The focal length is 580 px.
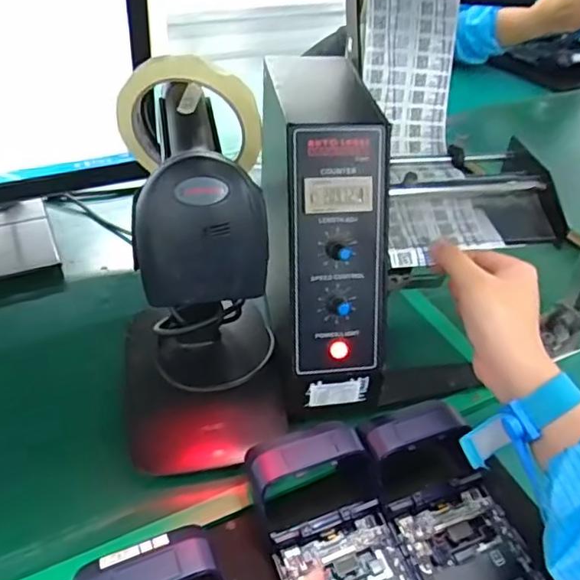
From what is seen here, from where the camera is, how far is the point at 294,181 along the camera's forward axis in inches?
15.45

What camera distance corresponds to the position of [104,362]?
0.479m

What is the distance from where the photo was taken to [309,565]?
14.82 inches

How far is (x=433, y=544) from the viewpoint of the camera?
1.289ft

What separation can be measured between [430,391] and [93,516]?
0.294m

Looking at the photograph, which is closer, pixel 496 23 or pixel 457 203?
pixel 457 203

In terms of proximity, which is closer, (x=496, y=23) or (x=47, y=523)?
(x=47, y=523)

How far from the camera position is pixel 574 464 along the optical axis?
320 millimetres

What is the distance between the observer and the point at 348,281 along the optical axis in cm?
41.8

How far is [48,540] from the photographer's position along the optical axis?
15.36 inches

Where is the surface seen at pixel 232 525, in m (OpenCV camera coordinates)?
(-0.040, 0.162, 0.406)

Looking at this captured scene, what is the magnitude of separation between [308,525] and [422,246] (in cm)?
21.0

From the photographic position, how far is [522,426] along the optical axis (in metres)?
0.354

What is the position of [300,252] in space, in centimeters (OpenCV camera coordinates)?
(0.7, -2.7, 40.5)

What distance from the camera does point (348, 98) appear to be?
48.8 cm

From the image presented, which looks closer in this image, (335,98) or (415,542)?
(415,542)

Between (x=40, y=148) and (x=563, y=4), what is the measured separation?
92.9 cm

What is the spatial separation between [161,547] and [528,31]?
111.9cm

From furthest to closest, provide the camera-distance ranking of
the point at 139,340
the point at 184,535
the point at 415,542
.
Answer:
1. the point at 139,340
2. the point at 415,542
3. the point at 184,535

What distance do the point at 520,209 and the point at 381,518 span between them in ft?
0.872

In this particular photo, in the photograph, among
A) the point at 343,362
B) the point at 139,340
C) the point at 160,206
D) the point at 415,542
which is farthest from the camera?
the point at 139,340

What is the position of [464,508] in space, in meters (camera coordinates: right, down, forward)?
(0.124, 0.155, 0.414)

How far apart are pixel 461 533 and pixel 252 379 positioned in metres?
0.192
